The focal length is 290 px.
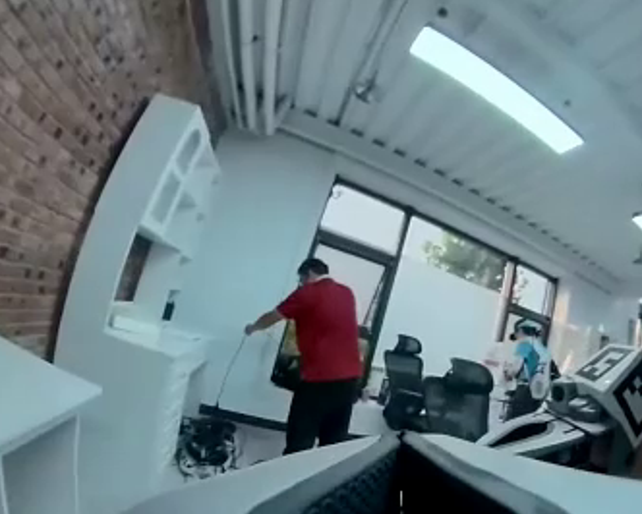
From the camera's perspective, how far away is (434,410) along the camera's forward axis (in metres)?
1.14

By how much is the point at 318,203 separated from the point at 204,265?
119.4 cm

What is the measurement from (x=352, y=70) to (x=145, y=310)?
2300 mm

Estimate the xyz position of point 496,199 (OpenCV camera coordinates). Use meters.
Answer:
(1.993, -0.715, 2.997)

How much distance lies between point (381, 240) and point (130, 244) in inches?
96.08

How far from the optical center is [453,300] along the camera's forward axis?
3212 millimetres

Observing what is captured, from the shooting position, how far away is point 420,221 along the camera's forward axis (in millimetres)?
3300

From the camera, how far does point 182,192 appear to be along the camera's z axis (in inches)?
66.45

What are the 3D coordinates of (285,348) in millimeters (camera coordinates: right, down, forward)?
(-352, 849, 2692)

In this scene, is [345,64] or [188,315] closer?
[345,64]

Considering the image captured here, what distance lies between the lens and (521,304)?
3.31 m

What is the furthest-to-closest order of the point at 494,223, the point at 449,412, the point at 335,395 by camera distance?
the point at 494,223 → the point at 335,395 → the point at 449,412

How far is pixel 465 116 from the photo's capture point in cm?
209.8

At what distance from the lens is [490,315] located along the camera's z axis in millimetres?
3257

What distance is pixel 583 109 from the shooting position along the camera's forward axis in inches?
55.82

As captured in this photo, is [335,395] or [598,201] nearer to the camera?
[335,395]

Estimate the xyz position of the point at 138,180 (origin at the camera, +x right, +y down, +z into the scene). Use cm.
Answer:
(-88.6, -37.3, 136.2)

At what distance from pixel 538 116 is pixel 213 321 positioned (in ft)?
9.37

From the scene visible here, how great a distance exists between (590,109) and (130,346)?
3025mm

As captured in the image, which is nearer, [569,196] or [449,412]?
[449,412]

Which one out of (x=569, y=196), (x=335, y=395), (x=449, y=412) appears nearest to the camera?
(x=449, y=412)

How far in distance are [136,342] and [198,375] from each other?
0.94m

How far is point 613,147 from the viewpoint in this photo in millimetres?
1503
